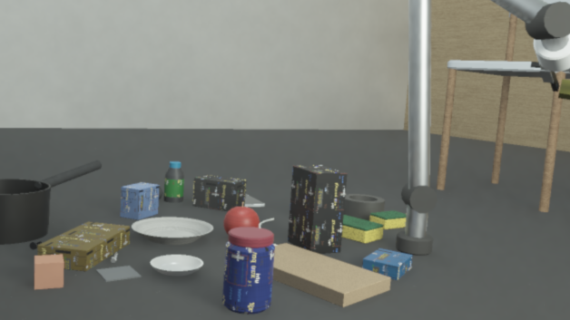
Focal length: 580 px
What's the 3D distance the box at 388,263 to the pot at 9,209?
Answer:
~704 millimeters
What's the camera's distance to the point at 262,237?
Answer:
About 831 millimeters from the camera.
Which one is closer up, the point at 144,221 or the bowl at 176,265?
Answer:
The nearer one is the bowl at 176,265.
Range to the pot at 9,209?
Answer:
That's 1083 millimeters.
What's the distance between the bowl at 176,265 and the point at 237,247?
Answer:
roughly 237 millimeters
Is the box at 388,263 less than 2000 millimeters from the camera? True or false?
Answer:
True
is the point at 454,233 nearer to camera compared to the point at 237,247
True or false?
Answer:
False
